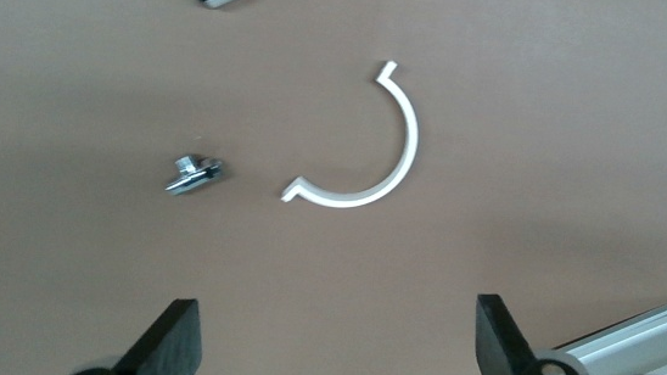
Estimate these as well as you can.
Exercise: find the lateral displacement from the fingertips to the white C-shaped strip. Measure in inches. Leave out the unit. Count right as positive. -2.7
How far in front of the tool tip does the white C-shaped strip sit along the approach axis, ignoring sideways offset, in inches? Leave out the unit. 14.4
